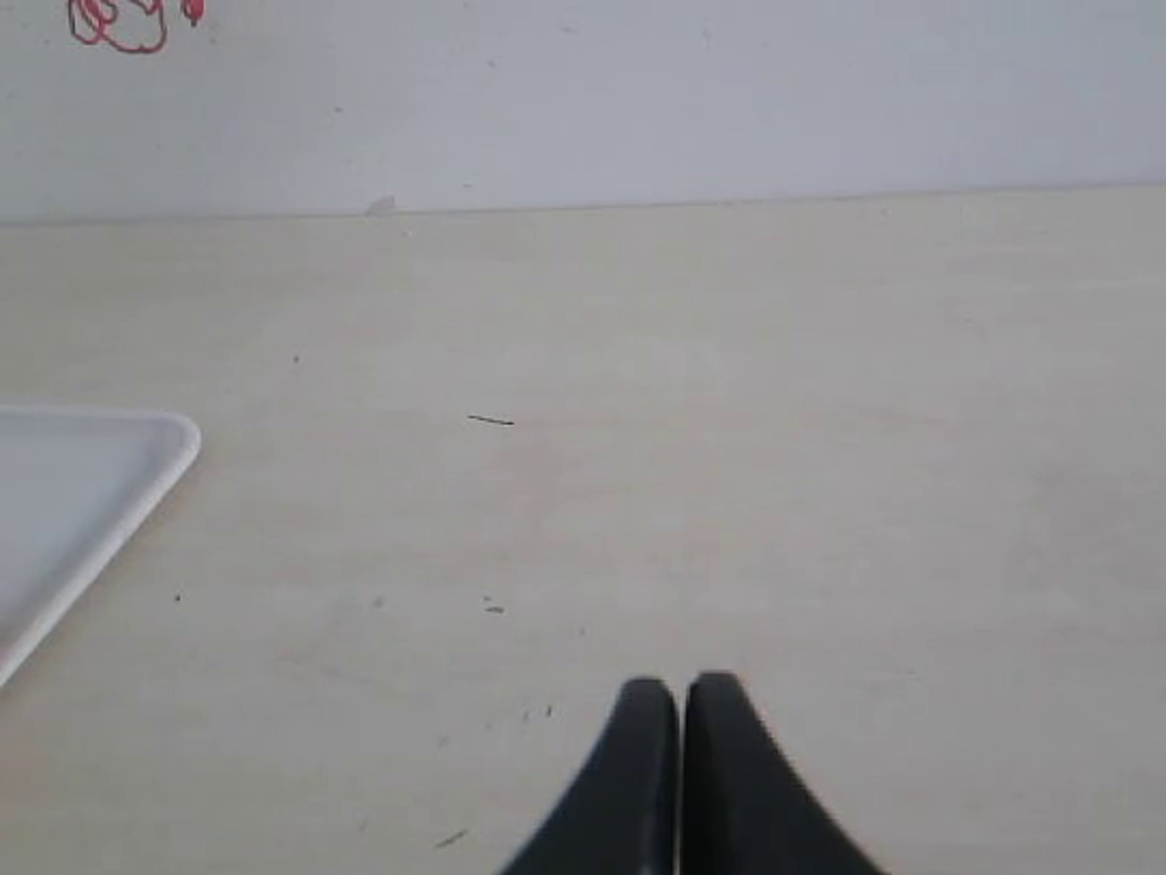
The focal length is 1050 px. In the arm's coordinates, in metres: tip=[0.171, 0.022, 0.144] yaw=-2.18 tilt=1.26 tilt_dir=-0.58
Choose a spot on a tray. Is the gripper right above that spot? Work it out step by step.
Tray: pixel (86, 494)
Where the gripper would land: below the picture
Error right in the picture ≈ -0.258 m
Error up in the picture ≈ 0.272 m
Picture right, in the arm's axes = (cos(yaw), sin(yaw)) = (cos(-2.18), sin(-2.18)) = (-0.572, -0.820)
Picture up, in the arm's axes = (-sin(yaw), cos(yaw)) = (0.820, -0.572)
Move = error right × picture right + error up × picture up = -0.258 × (-0.572, -0.820) + 0.272 × (0.820, -0.572) = (0.371, 0.056) m
Goal = tip + move = (0.171, 0.022) + (0.371, 0.056) = (0.542, 0.078) m
Distance to move = √(0.371² + 0.056²) = 0.375 m
Lined up (within 0.02 m)? 0.375 ≥ 0.02, so no
